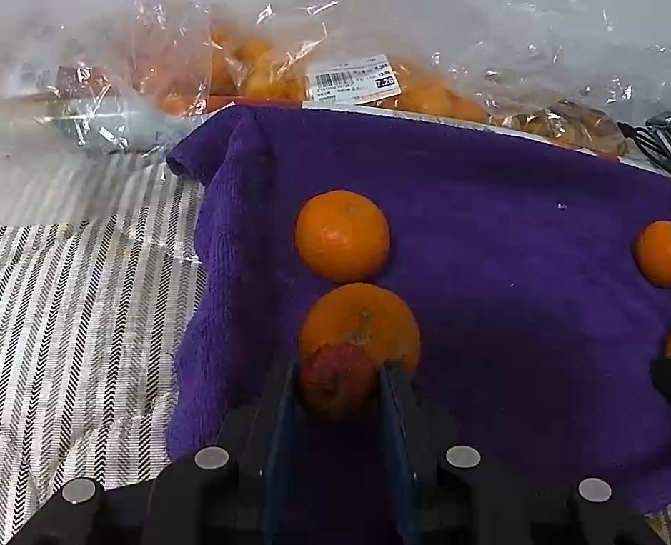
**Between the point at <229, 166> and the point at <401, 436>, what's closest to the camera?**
Between the point at <229, 166> and the point at <401, 436>, the lens is nearest to the point at <401, 436>.

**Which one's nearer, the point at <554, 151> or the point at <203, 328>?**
Of the point at <554, 151> and the point at <203, 328>, the one in front from the camera's view is the point at <203, 328>.

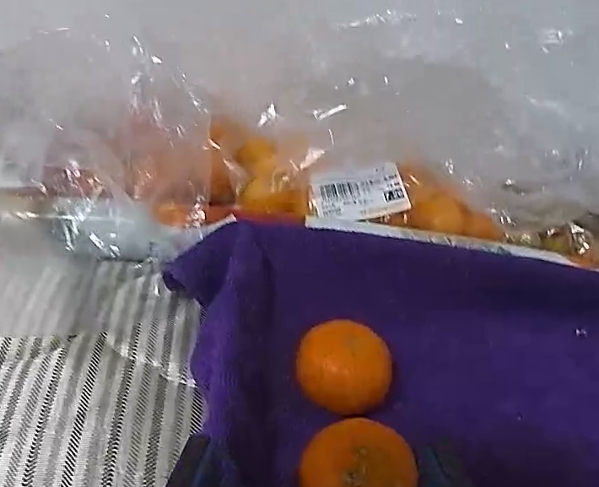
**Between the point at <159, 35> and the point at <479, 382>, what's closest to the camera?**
Between the point at <159, 35> and the point at <479, 382>, the lens is nearest to the point at <479, 382>.

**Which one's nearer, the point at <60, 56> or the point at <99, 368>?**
Of the point at <60, 56> and the point at <99, 368>, the one in front from the camera's view is the point at <99, 368>.

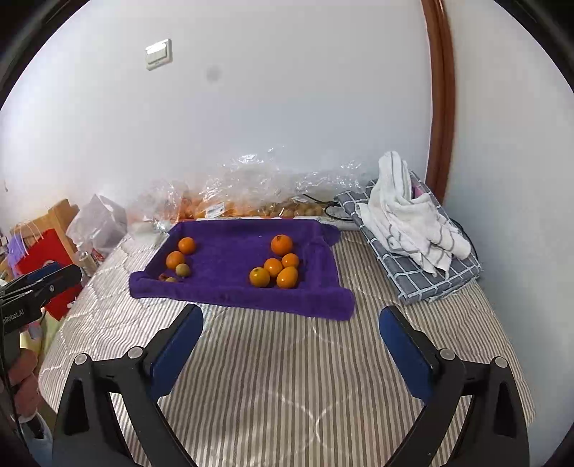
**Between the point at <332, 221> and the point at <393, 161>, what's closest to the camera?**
Between the point at <332, 221> and the point at <393, 161>, the lens is nearest to the point at <393, 161>.

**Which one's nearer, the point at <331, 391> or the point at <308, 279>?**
Of the point at <331, 391> and the point at <308, 279>, the one in front from the camera's view is the point at <331, 391>.

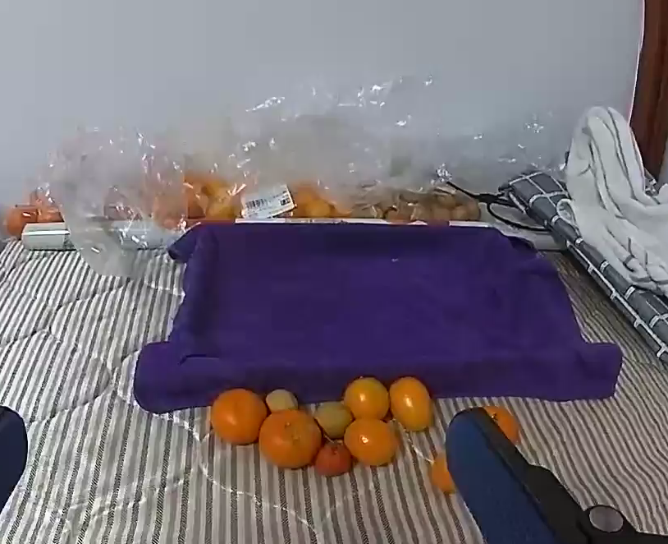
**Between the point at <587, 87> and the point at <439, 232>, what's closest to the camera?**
Between the point at <587, 87> and the point at <439, 232>, the lens is nearest to the point at <439, 232>.

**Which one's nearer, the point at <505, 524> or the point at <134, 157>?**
Of the point at <505, 524> and the point at <134, 157>, the one in front from the camera's view is the point at <505, 524>.

